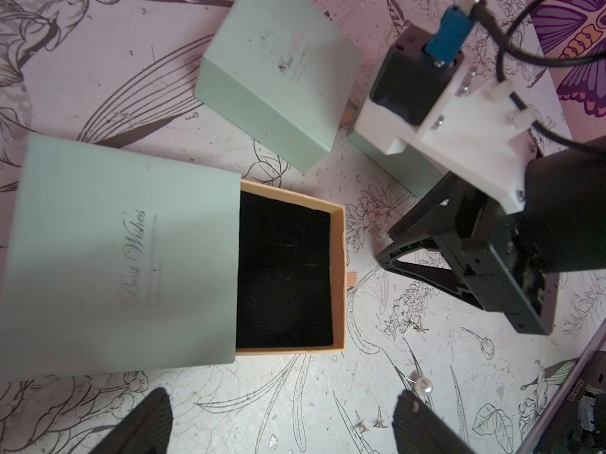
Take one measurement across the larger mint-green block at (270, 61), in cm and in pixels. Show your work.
Actual span ≈ 8.8 cm
Edges: (221, 27), (343, 112)
Span in the image = √((343 − 221)² + (112 − 27)²) = 149 px
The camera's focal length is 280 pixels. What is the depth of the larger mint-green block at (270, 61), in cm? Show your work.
Distance = focal length × actual span / span in the image = 280 × 8.8 / 149 = 16.5 cm
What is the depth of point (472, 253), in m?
0.14
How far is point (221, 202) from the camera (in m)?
0.15
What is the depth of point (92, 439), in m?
0.14
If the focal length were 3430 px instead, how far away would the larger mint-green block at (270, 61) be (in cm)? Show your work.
Distance = focal length × actual span / span in the image = 3430 × 8.8 / 149 = 202.6 cm
